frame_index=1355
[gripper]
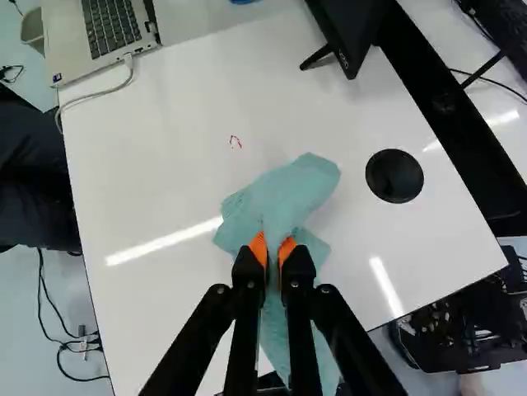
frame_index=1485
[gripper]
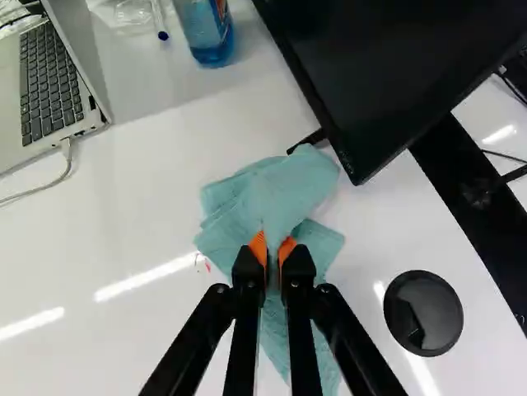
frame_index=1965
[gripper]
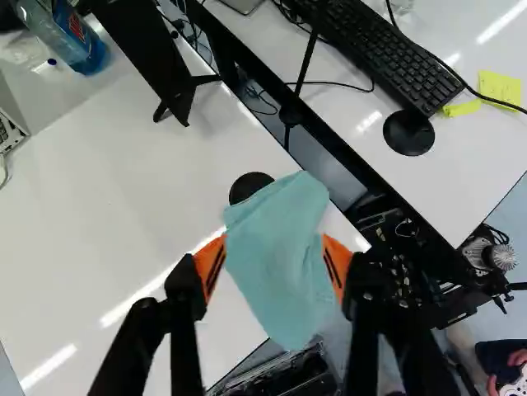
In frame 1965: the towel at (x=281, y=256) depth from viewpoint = 28.7 centimetres
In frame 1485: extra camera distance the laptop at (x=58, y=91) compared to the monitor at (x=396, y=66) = 18.3 centimetres
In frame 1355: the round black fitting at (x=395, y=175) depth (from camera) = 30.8 centimetres
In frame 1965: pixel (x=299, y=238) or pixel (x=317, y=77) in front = pixel (x=299, y=238)
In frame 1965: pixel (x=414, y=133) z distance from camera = 34.6 centimetres
